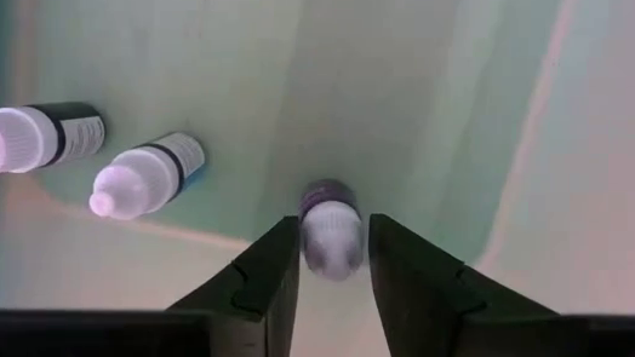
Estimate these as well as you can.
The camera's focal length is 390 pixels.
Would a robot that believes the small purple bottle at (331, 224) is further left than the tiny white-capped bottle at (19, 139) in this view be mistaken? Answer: yes
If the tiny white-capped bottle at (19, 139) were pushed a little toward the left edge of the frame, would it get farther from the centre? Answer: yes
